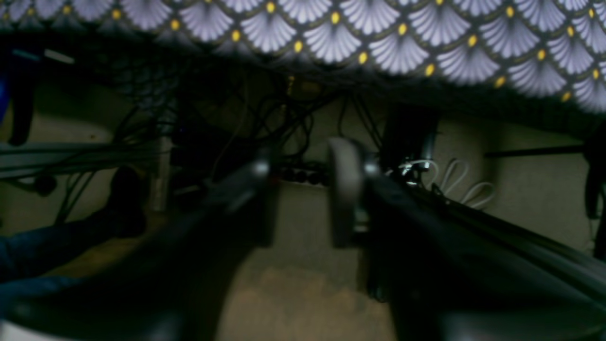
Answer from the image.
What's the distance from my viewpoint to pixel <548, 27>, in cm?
14.1cm.
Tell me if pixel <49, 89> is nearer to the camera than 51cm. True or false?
False.
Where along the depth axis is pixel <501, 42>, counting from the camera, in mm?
144mm.
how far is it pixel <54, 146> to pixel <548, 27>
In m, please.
0.787m.
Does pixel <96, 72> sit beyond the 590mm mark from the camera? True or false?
False.
